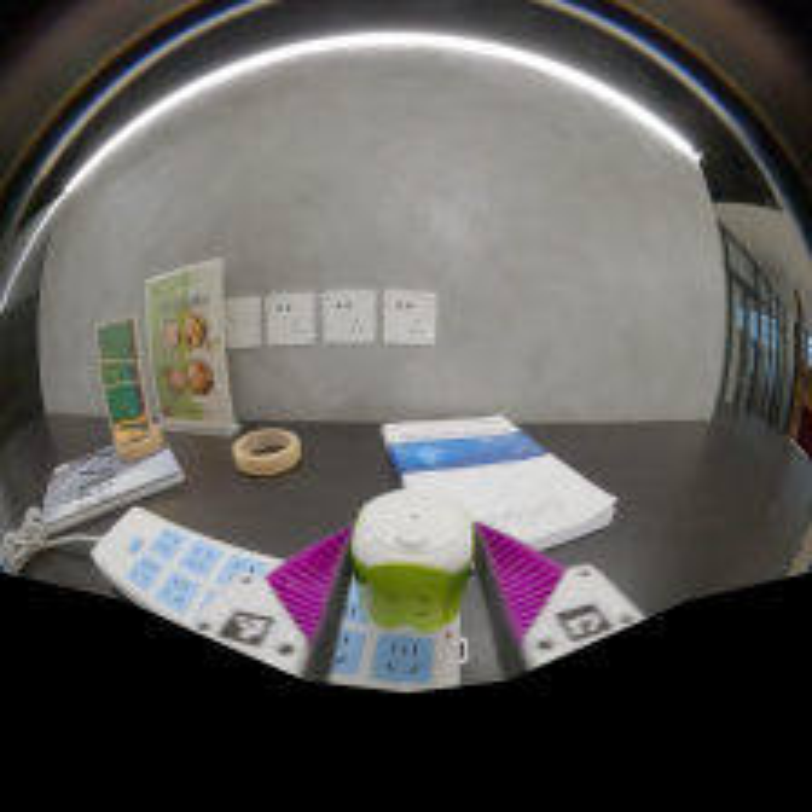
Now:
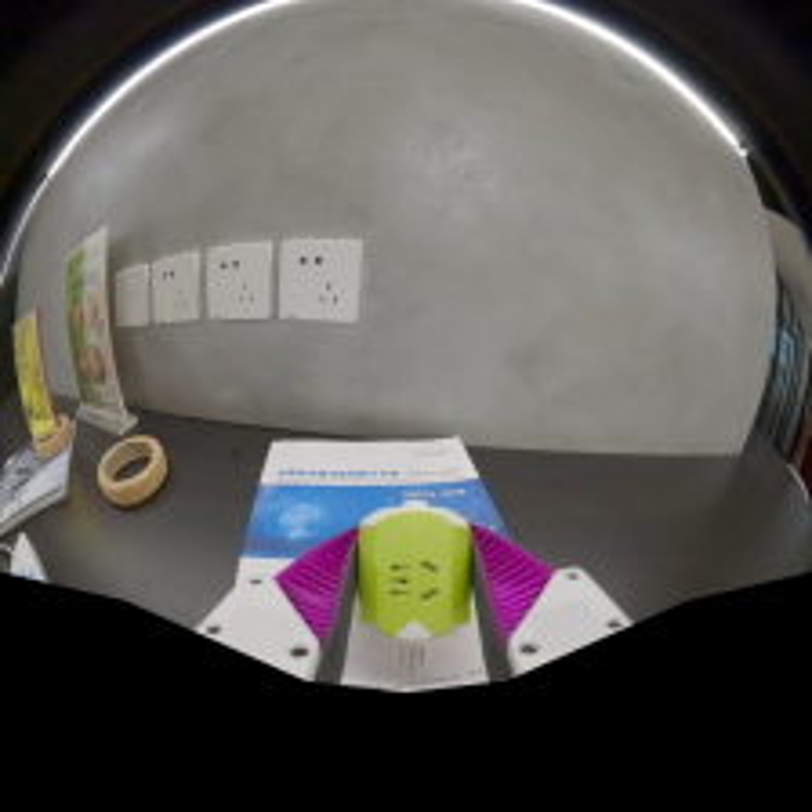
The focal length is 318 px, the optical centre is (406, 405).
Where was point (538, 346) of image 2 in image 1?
[542, 352]
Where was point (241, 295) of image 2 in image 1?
[353, 327]
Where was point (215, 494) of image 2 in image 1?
[351, 459]
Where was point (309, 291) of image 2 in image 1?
[404, 325]
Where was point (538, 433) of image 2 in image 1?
[548, 410]
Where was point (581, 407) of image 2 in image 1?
[574, 390]
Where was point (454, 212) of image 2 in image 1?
[488, 274]
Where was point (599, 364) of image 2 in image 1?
[581, 360]
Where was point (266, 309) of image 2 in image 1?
[371, 337]
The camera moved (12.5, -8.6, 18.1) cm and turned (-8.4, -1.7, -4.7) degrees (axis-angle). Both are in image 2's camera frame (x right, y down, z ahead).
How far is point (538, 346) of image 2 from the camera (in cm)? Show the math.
Match in image 1: (542, 352)
Lens distortion: too large to triangulate
Depth ≈ 33.3 cm
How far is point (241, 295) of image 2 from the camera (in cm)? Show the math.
Match in image 1: (353, 327)
Lens distortion: too large to triangulate
Depth ≈ 30.7 cm
